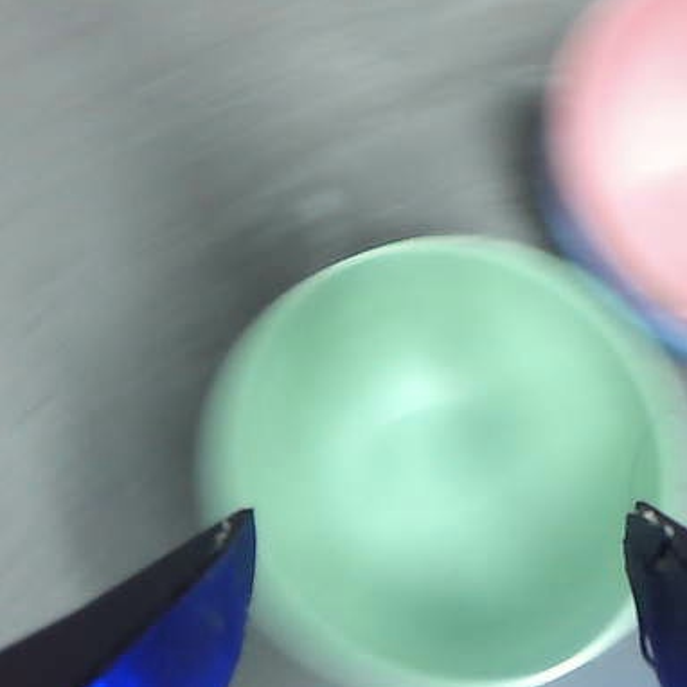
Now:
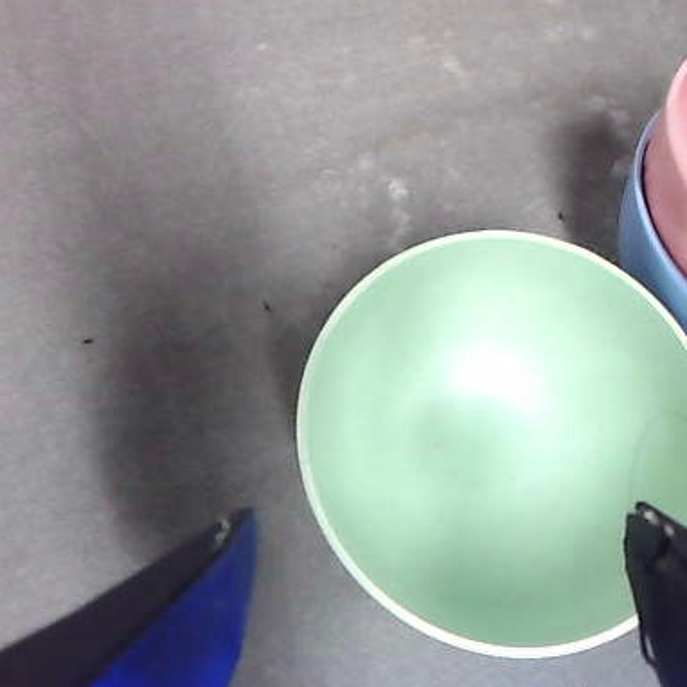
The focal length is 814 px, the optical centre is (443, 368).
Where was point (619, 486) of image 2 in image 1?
[581, 491]
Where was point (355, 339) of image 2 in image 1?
[268, 385]
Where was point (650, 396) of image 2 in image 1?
[597, 393]
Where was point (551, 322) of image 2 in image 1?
[485, 327]
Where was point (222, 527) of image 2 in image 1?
on the gripper
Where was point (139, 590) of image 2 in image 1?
on the gripper
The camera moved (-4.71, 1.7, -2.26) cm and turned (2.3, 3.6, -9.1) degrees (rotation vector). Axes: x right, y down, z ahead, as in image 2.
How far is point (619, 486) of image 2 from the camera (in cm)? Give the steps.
Same point in image 1: (581, 491)
Lens distortion: small
Corrected for the turn = (581, 491) rotated by (-2.3, -3.6, 9.1) degrees = (506, 540)
Parallax in x = 506 − 619 = -113 px
Pixels from centre = 506 − 443 = 63 px
Depth = (focal length × move right − pixels from centre × move ahead) / parallax = (814 × (-4.71) − 63 × (-2.26)) / (-113) = (-3833.94 − (-142.38)) / (-113) = -3691.56 / (-113) = 32.7 cm
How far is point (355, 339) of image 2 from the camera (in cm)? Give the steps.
Same point in image 1: (268, 385)
Lens distortion: small
Corrected for the turn = (268, 385) rotated by (-2.3, -3.6, 9.1) degrees = (211, 386)
Parallax in x = 211 − 355 = -144 px
Pixels from centre = 211 − 443 = -232 px
Depth = (focal length × move right − pixels from centre × move ahead) / parallax = (814 × (-4.71) − (-232) × (-2.26)) / (-144) = (-3833.94 − 524.32) / (-144) = -4358.26 / (-144) = 30.3 cm
